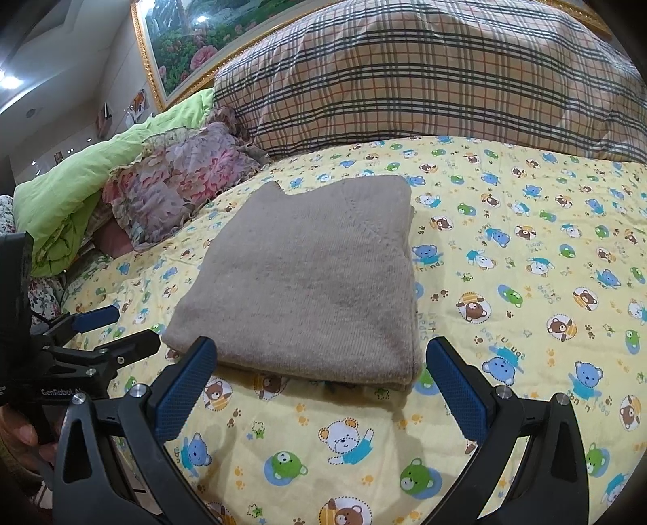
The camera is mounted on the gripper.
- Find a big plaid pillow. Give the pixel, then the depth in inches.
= (423,77), 14 inches
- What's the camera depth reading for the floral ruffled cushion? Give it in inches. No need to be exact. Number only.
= 20
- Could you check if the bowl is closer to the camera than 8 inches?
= Bowl not visible
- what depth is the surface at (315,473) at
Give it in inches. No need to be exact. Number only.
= 4
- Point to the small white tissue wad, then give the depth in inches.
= Small white tissue wad not visible
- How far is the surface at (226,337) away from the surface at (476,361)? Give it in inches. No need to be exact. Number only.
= 7
